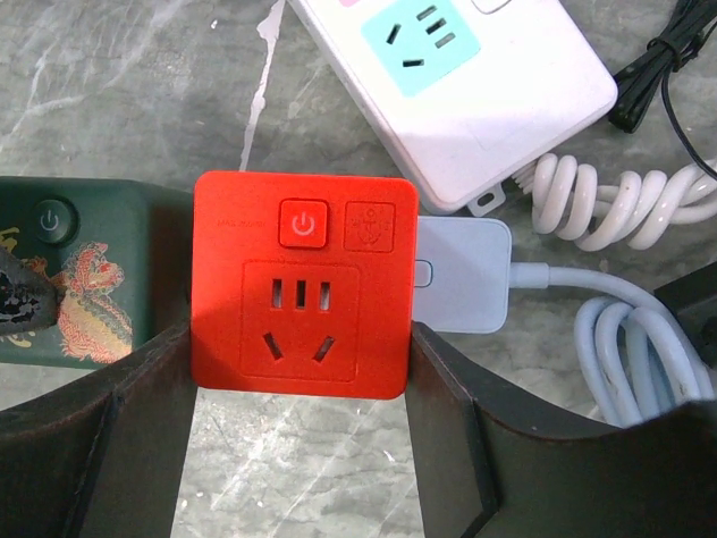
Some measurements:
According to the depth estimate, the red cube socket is 12.8 centimetres from the camera.
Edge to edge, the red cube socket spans 5.8 centimetres.
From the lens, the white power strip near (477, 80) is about 18.1 centimetres away.
